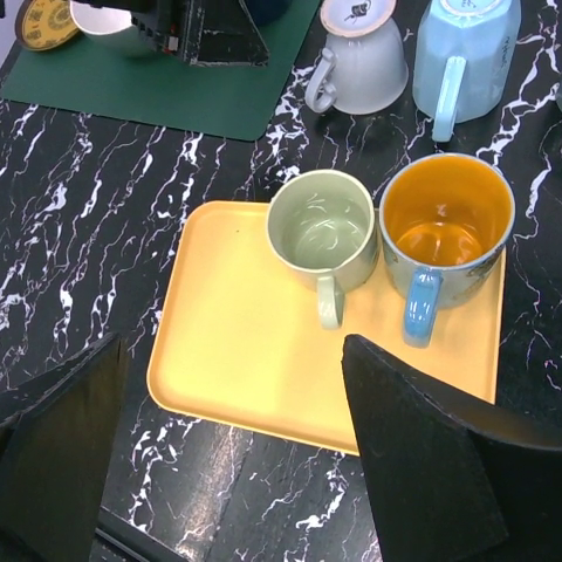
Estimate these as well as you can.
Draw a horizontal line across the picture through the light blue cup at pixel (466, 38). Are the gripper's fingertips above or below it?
Below.
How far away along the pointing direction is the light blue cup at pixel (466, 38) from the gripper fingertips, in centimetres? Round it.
30cm.
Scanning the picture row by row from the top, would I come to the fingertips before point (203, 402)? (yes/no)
Yes.
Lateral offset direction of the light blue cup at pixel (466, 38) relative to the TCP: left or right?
Right.
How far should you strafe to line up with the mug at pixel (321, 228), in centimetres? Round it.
8cm to the right.
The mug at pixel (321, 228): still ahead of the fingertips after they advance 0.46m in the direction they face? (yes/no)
No.
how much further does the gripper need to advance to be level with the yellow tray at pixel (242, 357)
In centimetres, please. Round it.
15cm.
